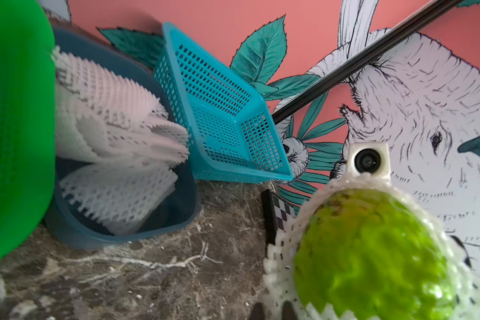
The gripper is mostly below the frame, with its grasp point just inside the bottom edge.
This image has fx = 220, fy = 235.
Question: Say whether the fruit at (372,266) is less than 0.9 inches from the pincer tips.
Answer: No.

